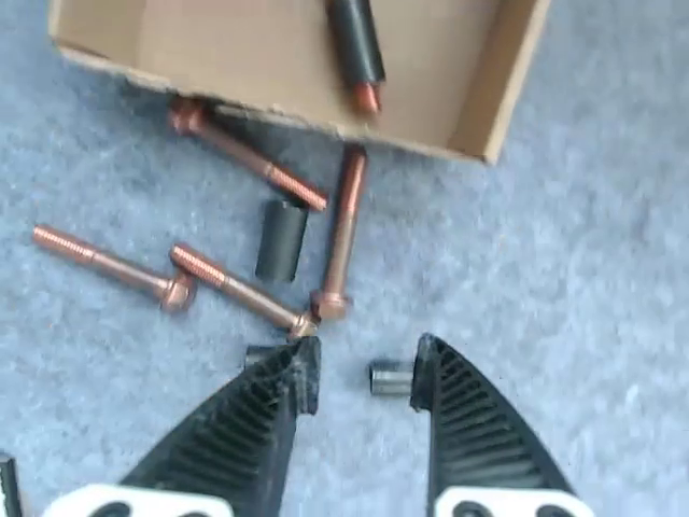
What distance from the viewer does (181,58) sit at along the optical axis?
202mm

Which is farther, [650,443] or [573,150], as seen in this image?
[650,443]

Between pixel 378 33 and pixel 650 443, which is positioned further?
pixel 650 443

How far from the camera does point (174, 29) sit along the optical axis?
19.9cm

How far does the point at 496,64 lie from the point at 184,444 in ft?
0.530

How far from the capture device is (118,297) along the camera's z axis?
0.226 metres

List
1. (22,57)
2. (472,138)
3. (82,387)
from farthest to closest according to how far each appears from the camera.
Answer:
(82,387), (22,57), (472,138)

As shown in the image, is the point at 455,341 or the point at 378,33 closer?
the point at 378,33

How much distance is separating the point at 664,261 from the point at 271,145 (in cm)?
18.7

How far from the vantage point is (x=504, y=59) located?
0.562 feet

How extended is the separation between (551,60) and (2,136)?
23.7 cm

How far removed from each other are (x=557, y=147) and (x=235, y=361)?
17.7 cm

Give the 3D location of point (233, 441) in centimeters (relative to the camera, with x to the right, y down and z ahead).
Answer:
(-2.3, 3.3, 8.9)

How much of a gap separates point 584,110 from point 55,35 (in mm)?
202

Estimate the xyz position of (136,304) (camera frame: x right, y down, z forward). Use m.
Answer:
(-0.103, 0.021, 0.227)

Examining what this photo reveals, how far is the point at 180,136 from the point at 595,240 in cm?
19.1

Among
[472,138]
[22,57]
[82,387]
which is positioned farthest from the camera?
[82,387]

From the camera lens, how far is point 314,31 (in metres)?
0.200

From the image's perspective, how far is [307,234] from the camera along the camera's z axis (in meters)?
0.220

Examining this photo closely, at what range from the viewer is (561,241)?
0.222m

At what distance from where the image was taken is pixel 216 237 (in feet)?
0.723

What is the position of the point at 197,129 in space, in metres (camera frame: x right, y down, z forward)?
(-0.065, -0.053, 0.198)

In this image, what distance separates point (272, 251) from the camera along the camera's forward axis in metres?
0.208
